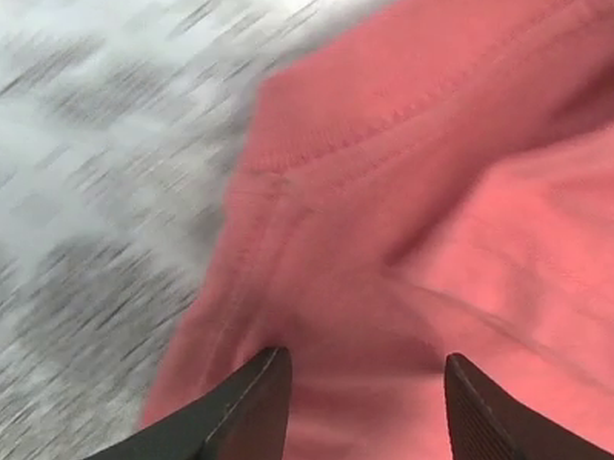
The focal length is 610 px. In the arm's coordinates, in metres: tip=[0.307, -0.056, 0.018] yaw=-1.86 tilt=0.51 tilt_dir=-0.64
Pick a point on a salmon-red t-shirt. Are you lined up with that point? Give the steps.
Salmon-red t-shirt: pixel (579, 171)
Where the gripper would land: (360, 364)
Gap right in the image: about 0.049 m
Gap up in the image: about 0.047 m
Image right, in the arm's axes = (cos(yaw), sin(yaw)) = (cos(-1.86), sin(-1.86)) = (-0.285, -0.958)
Image up, in the arm's axes = (-sin(yaw), cos(yaw)) = (0.958, -0.285)
Move = gap right * image right + gap up * image up = 0.049 * (-0.285, -0.958) + 0.047 * (0.958, -0.285) = (0.031, -0.060) m
Target = tip + move = (0.307, -0.056) + (0.031, -0.060) = (0.338, -0.116) m
Length of the move = sqrt(0.031^2 + (-0.060)^2) = 0.068 m
Lined up (within 0.02 m)? 0.068 >= 0.02, so no
